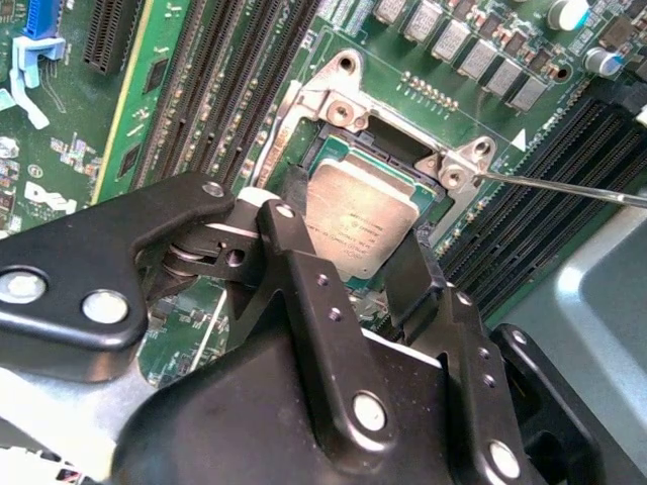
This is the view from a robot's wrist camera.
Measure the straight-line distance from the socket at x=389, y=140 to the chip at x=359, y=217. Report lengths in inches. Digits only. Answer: 1
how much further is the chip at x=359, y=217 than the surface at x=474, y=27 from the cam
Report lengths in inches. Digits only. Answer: 1
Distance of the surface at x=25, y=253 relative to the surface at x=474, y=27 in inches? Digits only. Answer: 5
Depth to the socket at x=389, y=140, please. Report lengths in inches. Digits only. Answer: 5
